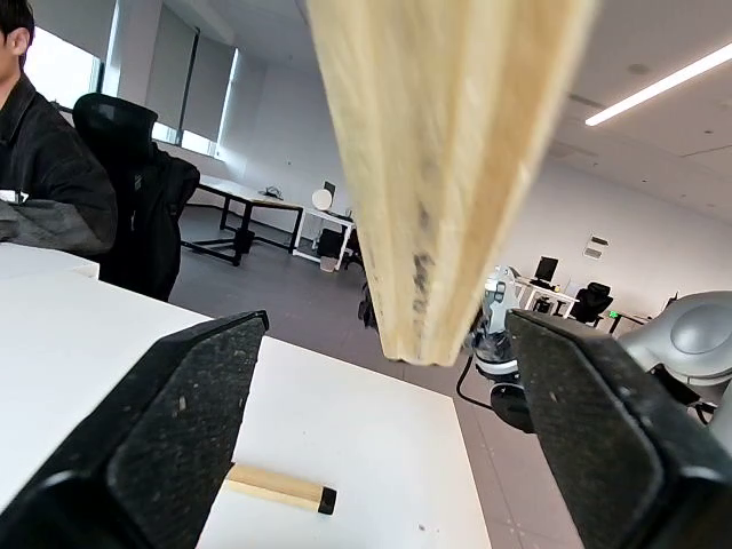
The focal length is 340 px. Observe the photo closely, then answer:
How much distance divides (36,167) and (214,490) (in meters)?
1.08

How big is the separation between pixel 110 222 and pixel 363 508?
2.930 feet

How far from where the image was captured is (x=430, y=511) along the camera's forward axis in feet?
1.27

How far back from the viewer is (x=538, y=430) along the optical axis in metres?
0.08

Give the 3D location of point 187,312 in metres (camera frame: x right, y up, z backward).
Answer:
(-0.358, -0.032, -0.657)

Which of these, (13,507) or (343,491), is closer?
(13,507)

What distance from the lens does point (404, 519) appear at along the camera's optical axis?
367 mm

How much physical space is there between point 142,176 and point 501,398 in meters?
1.12

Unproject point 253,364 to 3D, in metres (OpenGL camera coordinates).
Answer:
(-0.033, -0.018, -0.094)

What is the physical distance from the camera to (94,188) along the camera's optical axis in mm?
829

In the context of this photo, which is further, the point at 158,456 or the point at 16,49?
the point at 16,49

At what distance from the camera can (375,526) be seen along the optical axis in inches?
13.74

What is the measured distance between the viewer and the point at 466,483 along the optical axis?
45.2cm

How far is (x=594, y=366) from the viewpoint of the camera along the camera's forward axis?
0.204 ft

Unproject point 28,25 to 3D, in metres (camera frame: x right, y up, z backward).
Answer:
(-0.806, 0.628, -0.766)

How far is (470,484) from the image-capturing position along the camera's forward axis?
45.2 centimetres

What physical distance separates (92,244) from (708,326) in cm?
107.4

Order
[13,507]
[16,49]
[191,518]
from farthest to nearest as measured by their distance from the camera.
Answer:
[16,49]
[191,518]
[13,507]

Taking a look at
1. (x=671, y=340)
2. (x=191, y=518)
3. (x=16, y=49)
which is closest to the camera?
(x=191, y=518)

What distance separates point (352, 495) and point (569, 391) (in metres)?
0.37

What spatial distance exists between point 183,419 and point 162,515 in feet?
0.05

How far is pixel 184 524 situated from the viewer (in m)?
0.06

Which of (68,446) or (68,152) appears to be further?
(68,152)
